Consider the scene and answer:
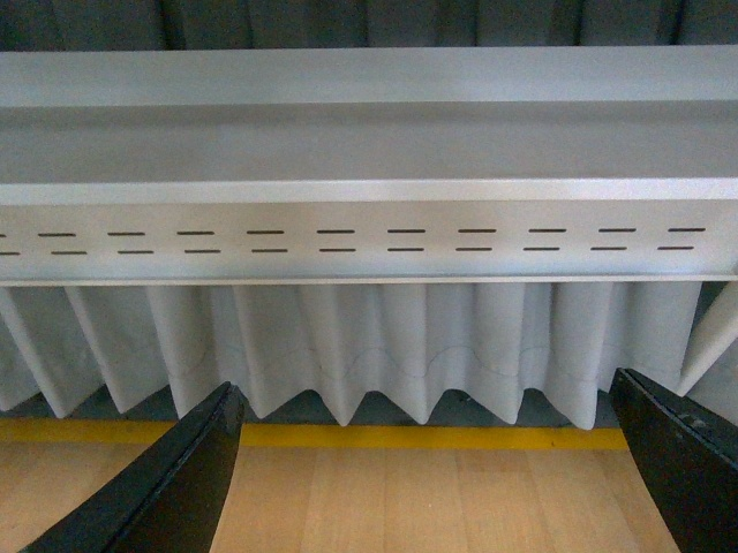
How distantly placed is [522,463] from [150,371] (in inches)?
26.03

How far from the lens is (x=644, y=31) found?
1.715ft

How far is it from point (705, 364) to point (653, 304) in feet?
0.419

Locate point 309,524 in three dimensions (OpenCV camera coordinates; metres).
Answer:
(-0.088, 0.357, 0.670)

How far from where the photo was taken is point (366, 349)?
0.768 m

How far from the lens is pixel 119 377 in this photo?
77.8 cm

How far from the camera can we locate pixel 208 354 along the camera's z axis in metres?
0.780

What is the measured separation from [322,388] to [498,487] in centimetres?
31.9

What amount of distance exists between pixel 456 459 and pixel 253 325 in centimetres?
38.8

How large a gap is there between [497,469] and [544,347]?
0.710 feet

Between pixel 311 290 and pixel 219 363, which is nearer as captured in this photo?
pixel 311 290

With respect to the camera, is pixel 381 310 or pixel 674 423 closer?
pixel 674 423

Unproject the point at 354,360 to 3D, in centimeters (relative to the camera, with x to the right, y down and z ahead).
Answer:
(-2.4, 12.8, 75.6)

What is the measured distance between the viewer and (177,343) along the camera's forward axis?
0.723 m

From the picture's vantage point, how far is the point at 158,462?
0.073m

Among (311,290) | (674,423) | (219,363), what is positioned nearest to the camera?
(674,423)

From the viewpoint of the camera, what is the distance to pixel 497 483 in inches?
27.78

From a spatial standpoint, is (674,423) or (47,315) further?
(47,315)

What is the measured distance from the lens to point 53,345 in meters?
0.759

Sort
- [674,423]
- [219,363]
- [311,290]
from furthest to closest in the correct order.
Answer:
[219,363], [311,290], [674,423]

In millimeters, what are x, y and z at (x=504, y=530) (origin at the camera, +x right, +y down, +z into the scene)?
(195, 359, 658)

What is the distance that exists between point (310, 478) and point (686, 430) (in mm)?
717

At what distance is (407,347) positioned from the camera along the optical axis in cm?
72.1
